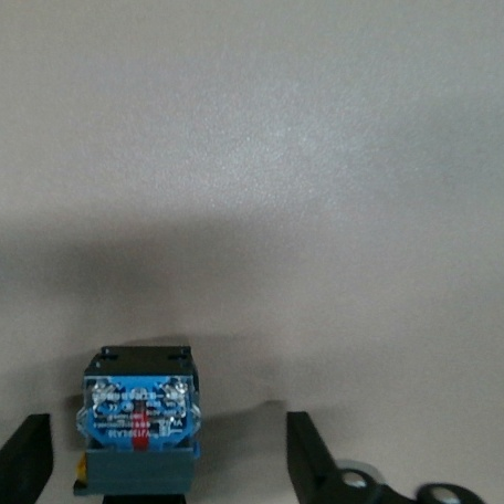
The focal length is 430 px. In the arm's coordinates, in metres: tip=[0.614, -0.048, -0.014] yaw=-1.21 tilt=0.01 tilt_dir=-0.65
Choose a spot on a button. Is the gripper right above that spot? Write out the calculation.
Button: pixel (139, 426)
Spot straight below the gripper: (168, 422)
Error right in the image ≈ -0.007 m
Error up in the image ≈ 0.015 m
Image right, in the arm's axes = (cos(yaw), sin(yaw)) = (cos(-1.21), sin(-1.21)) = (0.353, -0.936)
Image up, in the arm's axes = (-sin(yaw), cos(yaw)) = (0.936, 0.353)
Move = error right × image right + error up × image up = -0.007 × (0.353, -0.936) + 0.015 × (0.936, 0.353) = (0.012, 0.012) m
New position = tip + move = (0.614, -0.048) + (0.012, 0.012) = (0.626, -0.036) m
Length of the move = √(0.012² + 0.012²) = 0.017 m
Lined up (within 0.02 m)? 0.017 < 0.02, so yes
